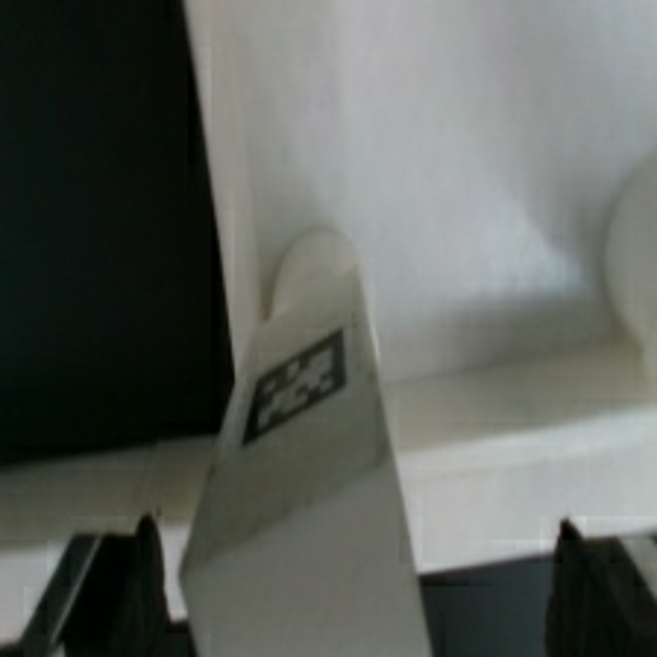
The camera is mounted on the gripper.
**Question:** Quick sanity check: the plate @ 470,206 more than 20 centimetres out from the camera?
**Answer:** nope

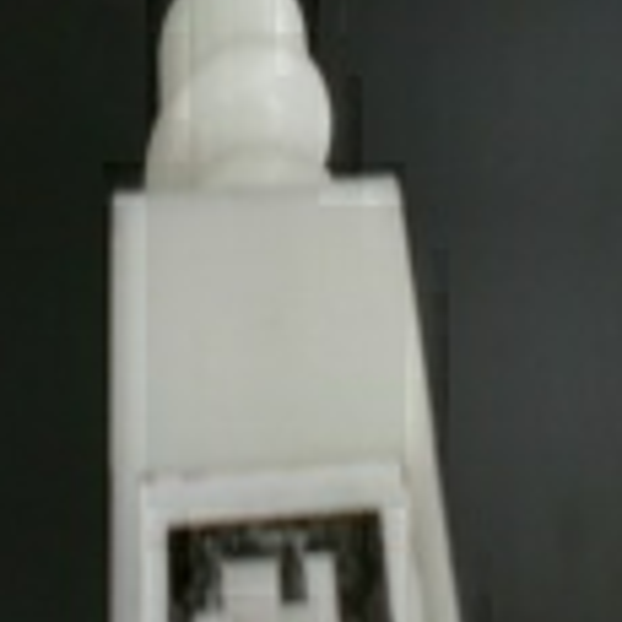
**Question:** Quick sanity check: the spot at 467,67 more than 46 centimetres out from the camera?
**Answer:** nope

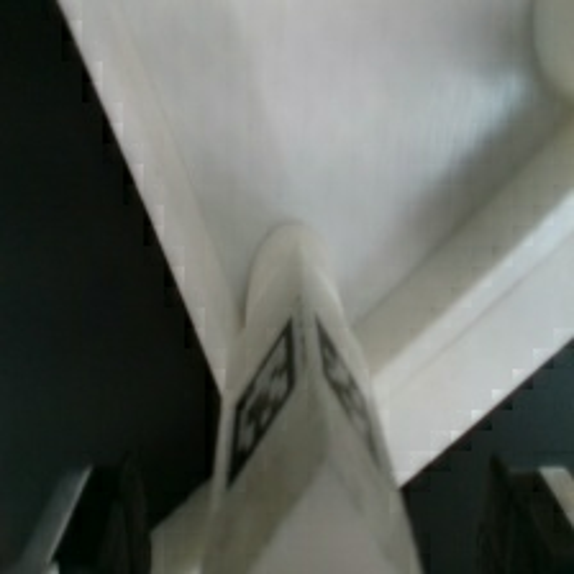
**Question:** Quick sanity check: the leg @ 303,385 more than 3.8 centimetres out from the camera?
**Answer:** yep

